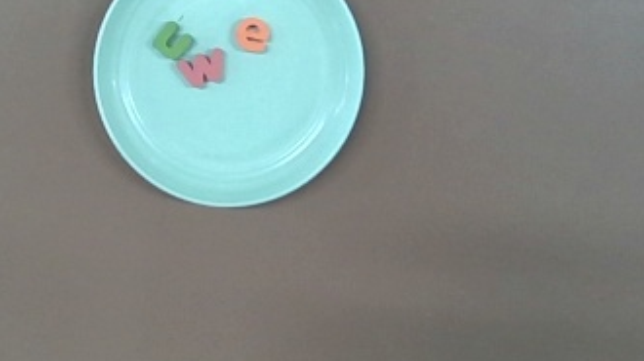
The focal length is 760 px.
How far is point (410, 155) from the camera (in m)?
0.588
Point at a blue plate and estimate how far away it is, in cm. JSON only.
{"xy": [239, 141], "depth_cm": 58.5}
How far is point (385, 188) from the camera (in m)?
0.593
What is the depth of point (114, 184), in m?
0.600
